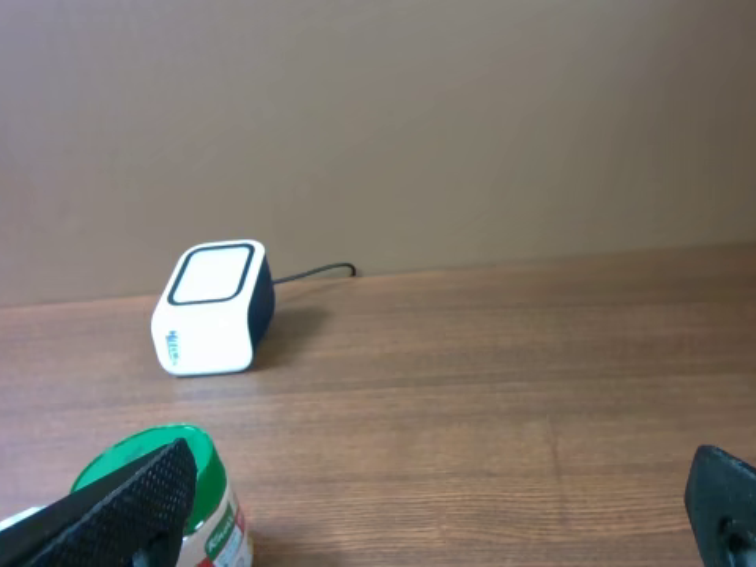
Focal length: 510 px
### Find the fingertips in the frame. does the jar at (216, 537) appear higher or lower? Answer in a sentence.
The jar at (216, 537) is lower in the frame.

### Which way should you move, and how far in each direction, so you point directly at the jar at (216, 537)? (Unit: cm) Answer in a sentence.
Move 11.1 centimetres left and 14.6 centimetres down.

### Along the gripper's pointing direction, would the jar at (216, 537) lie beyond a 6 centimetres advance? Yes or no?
yes

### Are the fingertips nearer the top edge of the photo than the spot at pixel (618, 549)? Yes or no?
Yes.

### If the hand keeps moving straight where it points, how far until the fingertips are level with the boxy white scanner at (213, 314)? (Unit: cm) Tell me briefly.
32.9 centimetres or so.

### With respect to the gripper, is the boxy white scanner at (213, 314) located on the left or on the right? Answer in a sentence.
Pretty sure it's left.

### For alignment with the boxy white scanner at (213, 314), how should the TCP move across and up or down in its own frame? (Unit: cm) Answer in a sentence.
Go 20.6 centimetres left and 14.4 centimetres down.

